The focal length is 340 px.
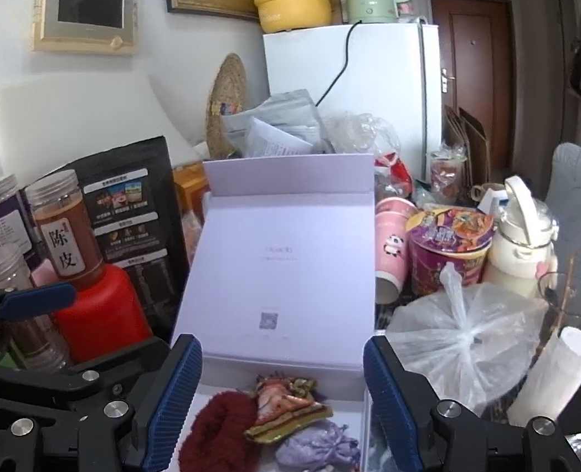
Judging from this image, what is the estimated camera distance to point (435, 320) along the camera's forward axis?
0.296 metres

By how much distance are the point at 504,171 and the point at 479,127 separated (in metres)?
2.803

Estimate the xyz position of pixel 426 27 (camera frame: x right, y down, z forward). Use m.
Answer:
(0.369, -0.566, 0.746)

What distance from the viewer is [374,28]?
2.589ft

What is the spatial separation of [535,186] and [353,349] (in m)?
3.355

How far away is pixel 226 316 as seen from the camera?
1.205 ft

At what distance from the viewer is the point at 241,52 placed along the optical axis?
93.5 centimetres

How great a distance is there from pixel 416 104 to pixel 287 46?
401 mm

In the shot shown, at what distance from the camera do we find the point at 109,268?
13.52 inches

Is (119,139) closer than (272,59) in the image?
Yes

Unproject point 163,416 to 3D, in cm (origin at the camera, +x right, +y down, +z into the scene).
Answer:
(-3.3, 4.7, 7.6)

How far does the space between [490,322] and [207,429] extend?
279mm

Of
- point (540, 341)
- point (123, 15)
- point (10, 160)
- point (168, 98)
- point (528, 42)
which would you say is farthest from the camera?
point (528, 42)

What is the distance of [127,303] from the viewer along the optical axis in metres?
0.327

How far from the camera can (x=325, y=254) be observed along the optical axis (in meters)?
0.388

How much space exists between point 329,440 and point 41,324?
29.9 cm

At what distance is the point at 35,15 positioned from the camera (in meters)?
0.331

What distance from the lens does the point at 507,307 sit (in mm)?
270

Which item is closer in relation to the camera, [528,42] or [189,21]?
[189,21]

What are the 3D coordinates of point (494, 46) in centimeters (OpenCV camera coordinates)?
(213.2, -199.7, 270.2)

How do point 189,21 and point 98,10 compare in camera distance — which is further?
point 189,21

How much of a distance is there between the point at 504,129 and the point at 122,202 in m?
3.883

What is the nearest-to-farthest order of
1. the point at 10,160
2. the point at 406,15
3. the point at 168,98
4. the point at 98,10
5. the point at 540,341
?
the point at 540,341, the point at 10,160, the point at 98,10, the point at 168,98, the point at 406,15
